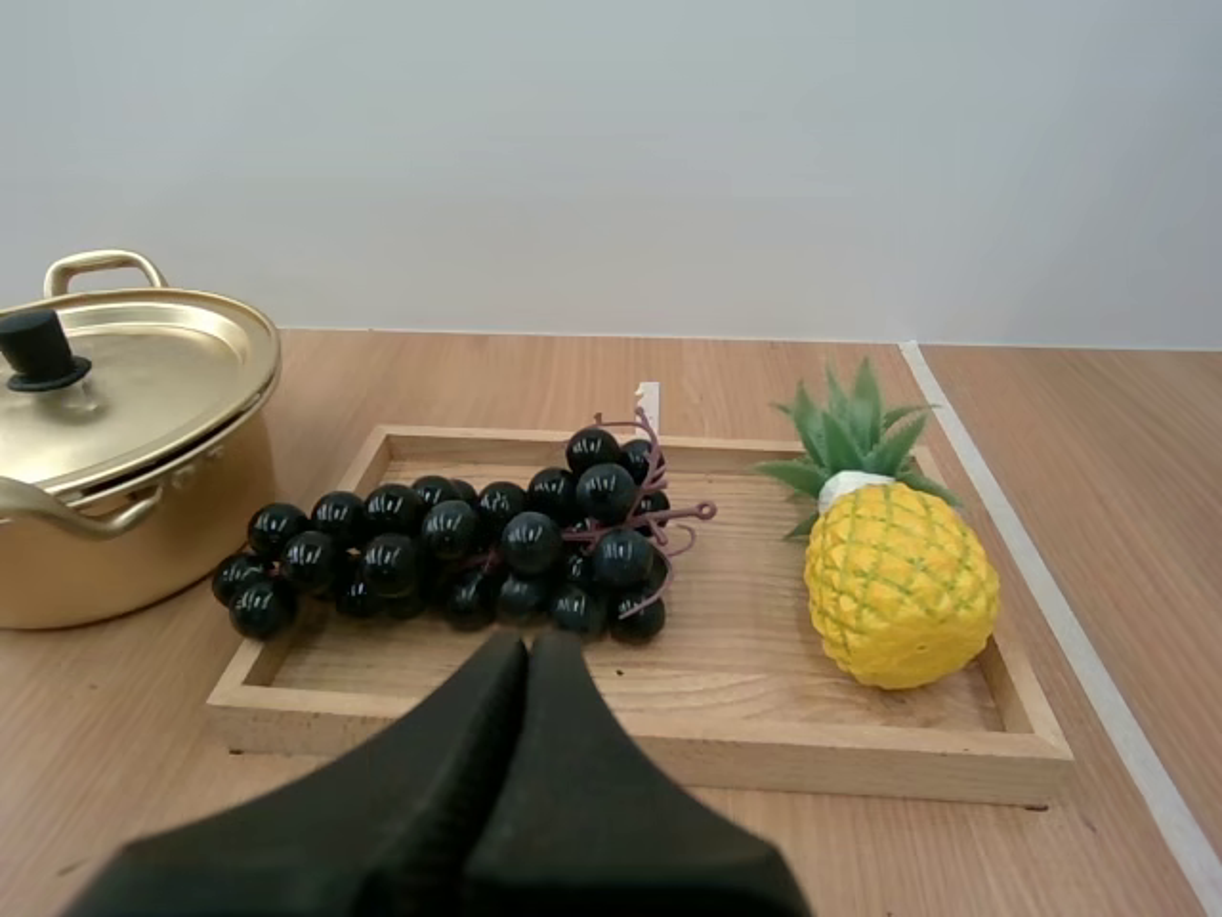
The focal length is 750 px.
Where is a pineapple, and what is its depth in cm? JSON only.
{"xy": [902, 581], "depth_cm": 22.0}
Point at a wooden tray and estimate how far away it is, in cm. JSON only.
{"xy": [736, 702], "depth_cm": 24.8}
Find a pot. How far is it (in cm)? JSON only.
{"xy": [134, 390], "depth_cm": 28.7}
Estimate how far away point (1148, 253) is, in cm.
43.0
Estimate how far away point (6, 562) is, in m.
0.25
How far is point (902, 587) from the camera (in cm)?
21.9
